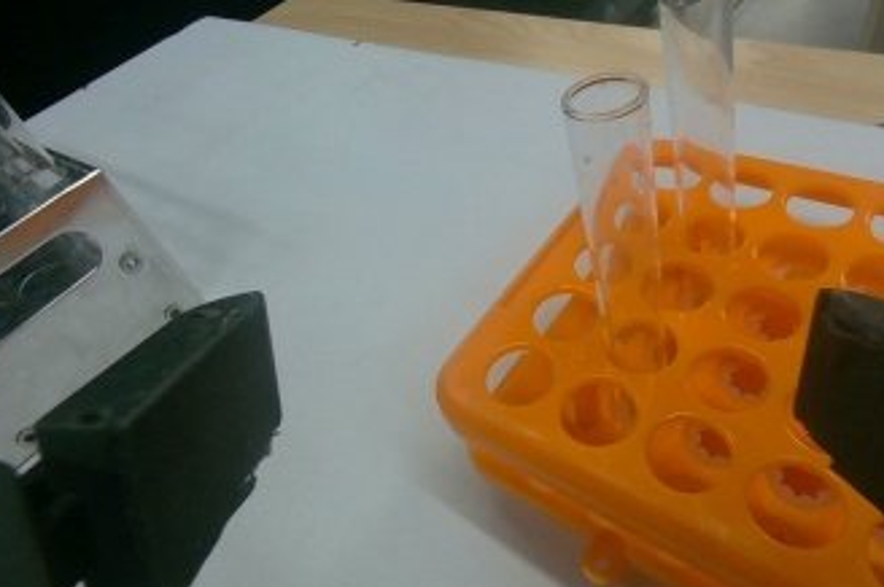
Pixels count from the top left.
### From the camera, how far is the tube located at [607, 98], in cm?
Estimated at 10.9cm.

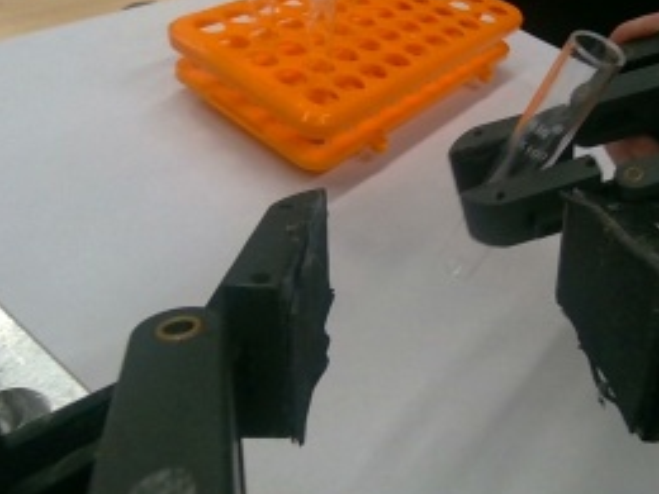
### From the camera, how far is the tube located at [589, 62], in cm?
Estimated at 13.8cm.

